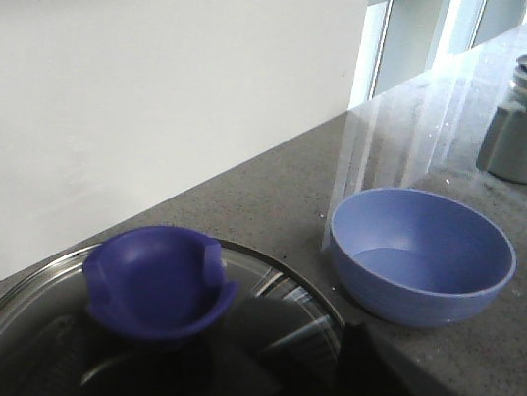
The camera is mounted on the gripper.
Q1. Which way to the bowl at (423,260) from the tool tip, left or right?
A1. Right.

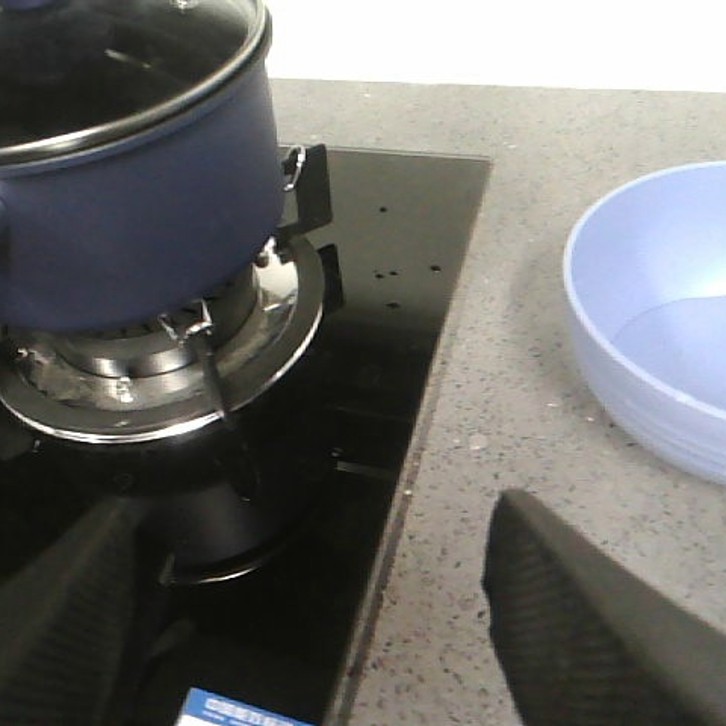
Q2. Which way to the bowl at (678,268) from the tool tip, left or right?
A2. Right.

